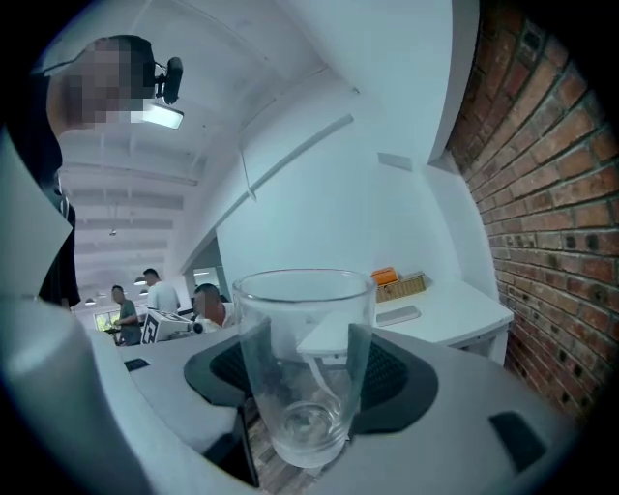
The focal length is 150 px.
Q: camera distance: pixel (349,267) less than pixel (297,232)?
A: yes
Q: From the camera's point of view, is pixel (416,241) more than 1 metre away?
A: no
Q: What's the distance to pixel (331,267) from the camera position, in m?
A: 1.031
